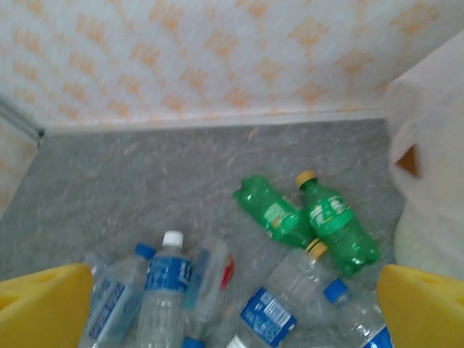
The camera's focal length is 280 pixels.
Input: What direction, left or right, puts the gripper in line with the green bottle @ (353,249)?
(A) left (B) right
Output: B
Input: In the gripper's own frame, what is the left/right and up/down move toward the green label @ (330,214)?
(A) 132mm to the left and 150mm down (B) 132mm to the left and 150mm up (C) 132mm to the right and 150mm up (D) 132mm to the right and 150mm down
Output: D
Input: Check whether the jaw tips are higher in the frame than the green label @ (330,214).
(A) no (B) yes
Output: A
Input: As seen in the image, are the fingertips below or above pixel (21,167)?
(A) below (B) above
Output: A
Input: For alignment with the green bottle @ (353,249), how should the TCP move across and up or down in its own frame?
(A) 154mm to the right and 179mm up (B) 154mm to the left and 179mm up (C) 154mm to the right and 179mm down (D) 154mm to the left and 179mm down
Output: C
